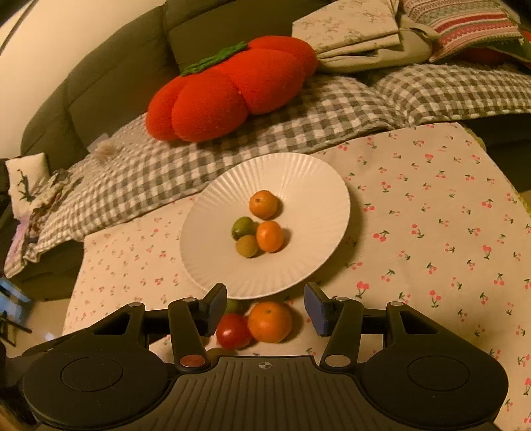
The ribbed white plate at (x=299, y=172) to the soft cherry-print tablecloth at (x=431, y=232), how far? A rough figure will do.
About 18 cm, straight-line.
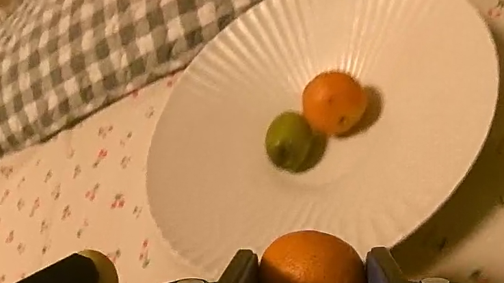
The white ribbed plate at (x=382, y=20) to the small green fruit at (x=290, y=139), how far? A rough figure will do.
About 9 cm, straight-line.
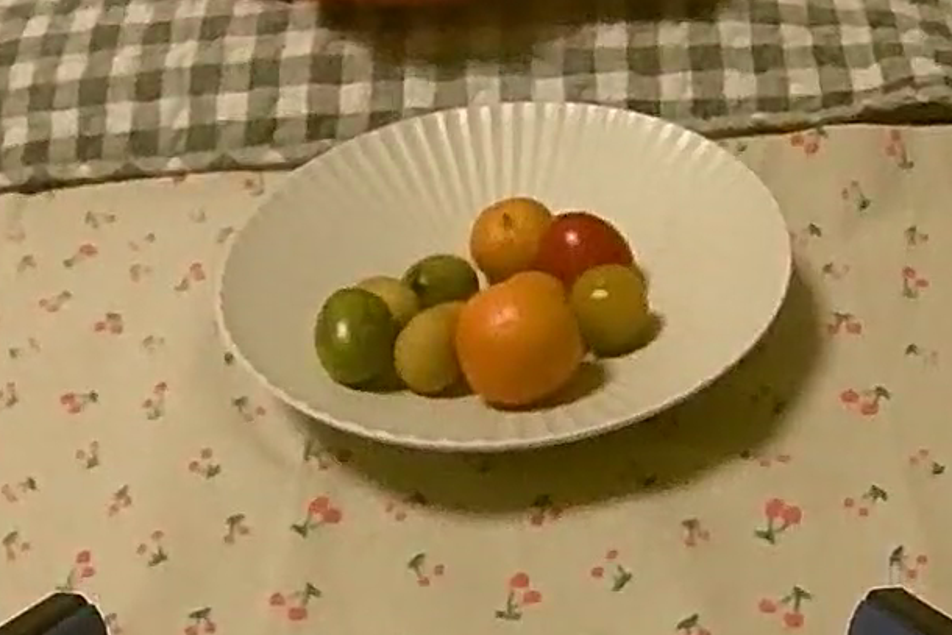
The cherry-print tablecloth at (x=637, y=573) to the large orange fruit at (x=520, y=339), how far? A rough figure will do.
About 8 cm, straight-line.
